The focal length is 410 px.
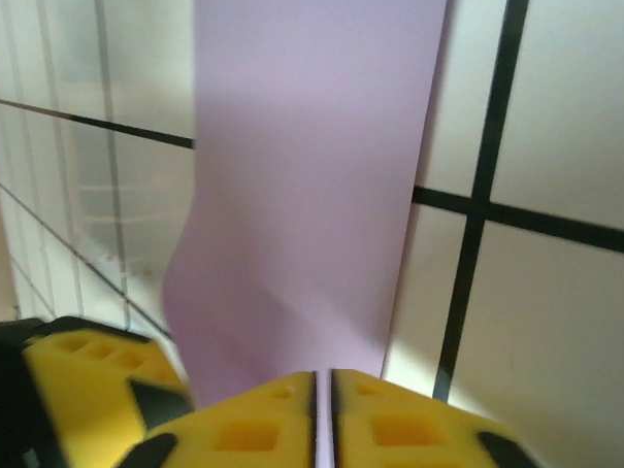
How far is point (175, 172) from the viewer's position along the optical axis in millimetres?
174

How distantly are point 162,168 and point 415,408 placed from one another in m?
0.152

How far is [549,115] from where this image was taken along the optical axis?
0.072m

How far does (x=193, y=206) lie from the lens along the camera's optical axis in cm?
16.8

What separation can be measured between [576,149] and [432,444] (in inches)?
2.17

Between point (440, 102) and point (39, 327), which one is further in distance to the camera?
point (39, 327)

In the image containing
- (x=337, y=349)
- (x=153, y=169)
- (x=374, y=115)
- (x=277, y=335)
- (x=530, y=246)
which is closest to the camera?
(x=530, y=246)

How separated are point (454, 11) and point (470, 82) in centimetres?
1.4

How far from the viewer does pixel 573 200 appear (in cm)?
7.1

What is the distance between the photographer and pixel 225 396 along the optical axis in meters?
0.177

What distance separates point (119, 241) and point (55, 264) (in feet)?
0.582

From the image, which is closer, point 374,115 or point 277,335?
point 374,115

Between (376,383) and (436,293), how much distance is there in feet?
0.087

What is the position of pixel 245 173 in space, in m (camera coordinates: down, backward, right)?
(-0.020, -0.138, -0.022)

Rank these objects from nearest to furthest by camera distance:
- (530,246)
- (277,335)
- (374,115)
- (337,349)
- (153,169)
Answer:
(530,246)
(374,115)
(337,349)
(277,335)
(153,169)

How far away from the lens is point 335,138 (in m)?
0.108

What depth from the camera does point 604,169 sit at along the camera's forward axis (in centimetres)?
6.7

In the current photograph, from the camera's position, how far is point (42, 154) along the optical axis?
326 mm

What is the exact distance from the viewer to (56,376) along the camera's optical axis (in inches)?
5.30

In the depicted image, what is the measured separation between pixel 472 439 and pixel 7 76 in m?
0.459

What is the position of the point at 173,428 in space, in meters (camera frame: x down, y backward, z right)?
(0.032, -0.066, -0.023)

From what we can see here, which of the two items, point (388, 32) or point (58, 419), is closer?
point (388, 32)

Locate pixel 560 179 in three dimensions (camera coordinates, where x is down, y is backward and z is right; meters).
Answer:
(-0.010, -0.072, 0.045)
